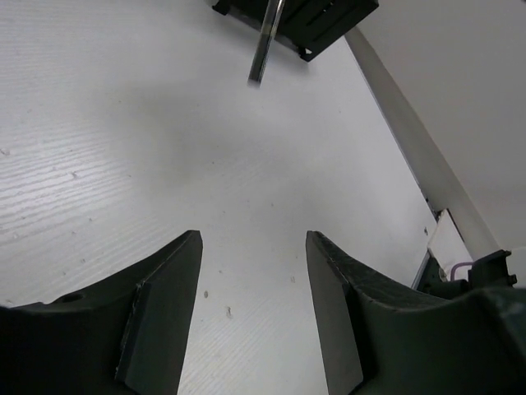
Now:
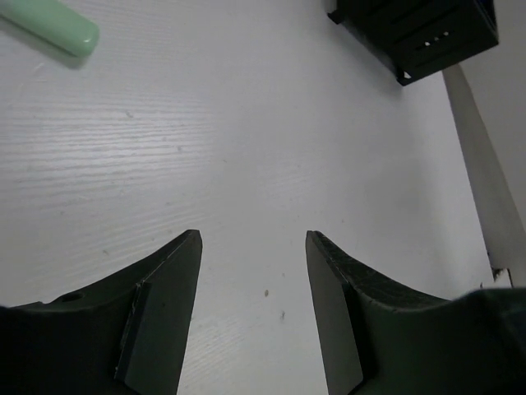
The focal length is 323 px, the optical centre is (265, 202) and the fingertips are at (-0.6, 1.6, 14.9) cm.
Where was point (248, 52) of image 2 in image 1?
[131, 60]
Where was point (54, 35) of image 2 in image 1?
out of view
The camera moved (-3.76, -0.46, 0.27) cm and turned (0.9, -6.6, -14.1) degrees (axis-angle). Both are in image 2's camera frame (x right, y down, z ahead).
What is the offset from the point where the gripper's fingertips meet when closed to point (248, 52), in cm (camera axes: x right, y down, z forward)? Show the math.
Match in image 1: (131, 60)
Lens distortion: small
Without the rotation = (131, 60) rotated by (-0.9, 6.6, 14.1) degrees = (209, 48)
Parallax in x = 209 - 248 = -39 px
Pixels from centre = 209 - 265 = -56 px
Depth = (focal length * move right - pixels from centre * move ahead) / parallax = (323 * (-3.76) - (-56) * 0.27) / (-39) = (-1214.48 - (-15.12)) / (-39) = -1199.36 / (-39) = 30.8 cm
Right of the camera = (x - centre x) * depth / focal length = (248 - 265) * 30.8 / 323 = -1.6 cm
Down from the camera = (y - centre y) * depth / focal length = (52 - 202) * 30.8 / 323 = -14.3 cm
Offset = (right, down, depth) - fingertips = (-1.6, -14.3, 30.8) - (-0.6, 1.6, 14.9) = (-1.0, -15.9, 15.9) cm
Would the fingertips close on that exact spot? no
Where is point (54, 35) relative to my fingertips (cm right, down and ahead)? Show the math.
Match in image 1: out of view, so can't triangulate
Depth ~ 18.7 cm
Right of the camera ~ -12.4 cm
Down from the camera ~ -9.8 cm
Offset = (right, down, depth) - fingertips = (-12.4, -9.8, 18.7) - (-0.6, 1.6, 14.9) = (-11.8, -11.4, 3.8) cm
Would the fingertips close on that exact spot? no
